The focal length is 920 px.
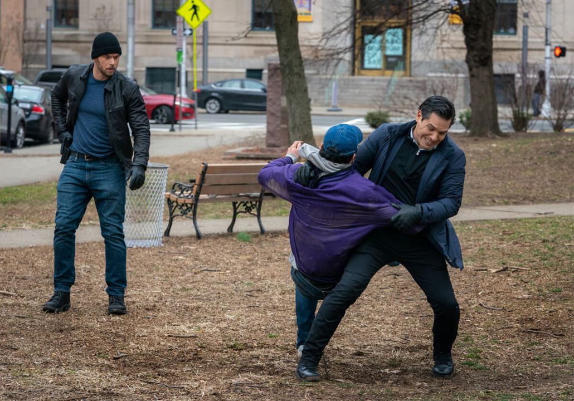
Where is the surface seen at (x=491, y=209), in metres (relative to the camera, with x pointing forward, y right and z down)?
(12.14, 2.70, 0.12)

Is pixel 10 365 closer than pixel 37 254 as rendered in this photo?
Yes

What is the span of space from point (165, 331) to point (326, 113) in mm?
30882

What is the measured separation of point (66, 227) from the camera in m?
6.33

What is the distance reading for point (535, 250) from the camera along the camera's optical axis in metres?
9.02

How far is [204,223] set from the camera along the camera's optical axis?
10.9 metres

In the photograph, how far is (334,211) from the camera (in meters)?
4.77

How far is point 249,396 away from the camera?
4.70m

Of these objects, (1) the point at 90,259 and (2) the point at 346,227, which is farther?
(1) the point at 90,259

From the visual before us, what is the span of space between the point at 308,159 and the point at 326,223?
35 centimetres

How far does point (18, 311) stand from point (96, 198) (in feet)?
3.20

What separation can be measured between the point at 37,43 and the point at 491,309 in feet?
143

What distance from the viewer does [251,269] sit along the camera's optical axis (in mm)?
8383

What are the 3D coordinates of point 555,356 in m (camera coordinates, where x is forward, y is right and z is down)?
(5.64, 1.65, 0.96)

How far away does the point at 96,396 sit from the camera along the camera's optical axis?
4.60 meters

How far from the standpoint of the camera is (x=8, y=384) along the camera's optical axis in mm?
4746

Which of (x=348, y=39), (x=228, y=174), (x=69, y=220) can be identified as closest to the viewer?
(x=69, y=220)

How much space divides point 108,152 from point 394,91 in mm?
36435

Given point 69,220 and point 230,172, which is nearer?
point 69,220

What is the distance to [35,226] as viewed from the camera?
34.2ft

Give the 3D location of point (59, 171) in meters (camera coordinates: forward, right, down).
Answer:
(15.78, -3.90, -0.49)

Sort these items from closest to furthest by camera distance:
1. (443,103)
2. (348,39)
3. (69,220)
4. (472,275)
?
(443,103)
(69,220)
(472,275)
(348,39)

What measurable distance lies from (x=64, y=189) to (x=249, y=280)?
212cm
